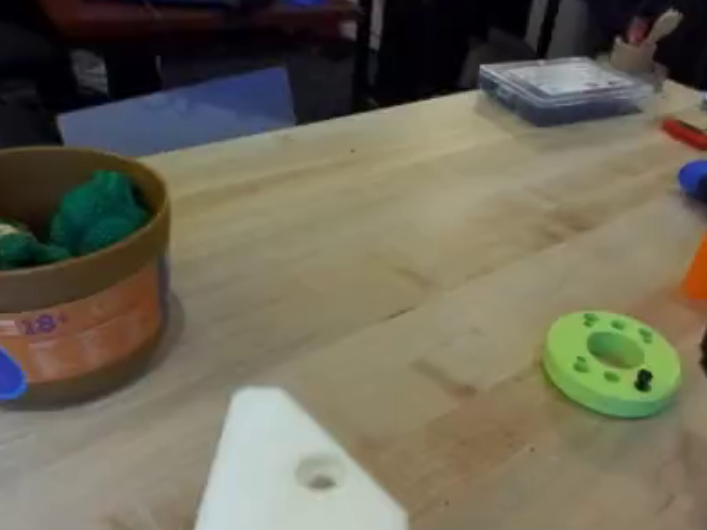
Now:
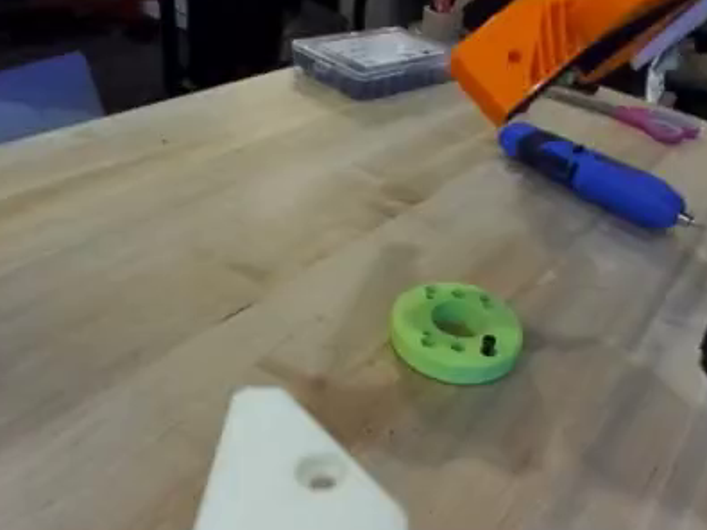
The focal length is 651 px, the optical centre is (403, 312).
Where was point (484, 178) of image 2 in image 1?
[658, 213]
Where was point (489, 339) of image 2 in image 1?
[645, 374]
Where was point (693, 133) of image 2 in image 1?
out of view
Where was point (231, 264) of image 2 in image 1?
[399, 268]
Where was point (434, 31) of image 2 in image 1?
[623, 63]
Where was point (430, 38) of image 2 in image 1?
[618, 69]
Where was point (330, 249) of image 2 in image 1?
[492, 266]
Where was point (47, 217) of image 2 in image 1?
[247, 209]
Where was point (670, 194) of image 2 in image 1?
out of view
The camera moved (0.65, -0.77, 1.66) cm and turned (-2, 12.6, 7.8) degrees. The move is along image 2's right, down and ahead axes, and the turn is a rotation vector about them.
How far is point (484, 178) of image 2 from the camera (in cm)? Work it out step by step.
Same point in image 1: (658, 213)
Lens distortion: small
Without the rotation = (658, 213) rotated by (2, -12.6, -7.8) degrees = (489, 173)
Parallax in x = 489 - 484 = 5 px, too small to triangulate
Estimated depth: about 65.9 cm
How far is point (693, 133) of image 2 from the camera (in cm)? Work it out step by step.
Same point in image 1: out of view, so can't triangulate
Estimated depth: about 83.6 cm
